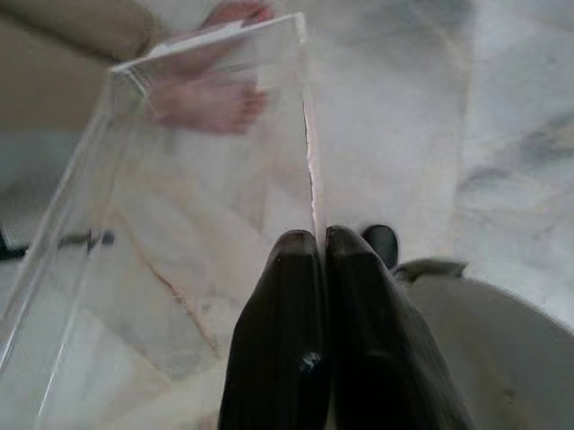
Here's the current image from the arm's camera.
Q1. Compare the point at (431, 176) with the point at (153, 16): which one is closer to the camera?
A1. the point at (153, 16)

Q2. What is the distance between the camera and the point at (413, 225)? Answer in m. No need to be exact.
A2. about 0.63m

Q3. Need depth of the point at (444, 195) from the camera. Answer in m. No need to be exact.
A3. about 0.63m

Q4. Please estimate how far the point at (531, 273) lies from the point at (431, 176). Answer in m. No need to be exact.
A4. about 0.23m

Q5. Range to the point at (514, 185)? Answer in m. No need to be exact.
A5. about 0.62m

